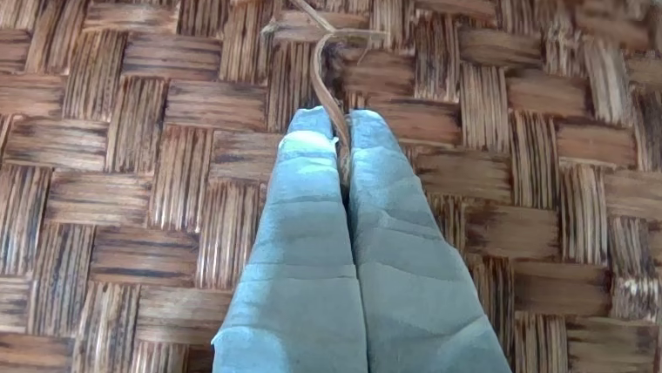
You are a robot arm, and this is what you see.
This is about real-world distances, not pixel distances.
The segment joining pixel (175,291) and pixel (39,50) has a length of 7.8 centimetres.
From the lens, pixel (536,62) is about 16.3 centimetres away.
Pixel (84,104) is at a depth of 14.9 centimetres.
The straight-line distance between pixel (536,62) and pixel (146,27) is 11.1 centimetres.
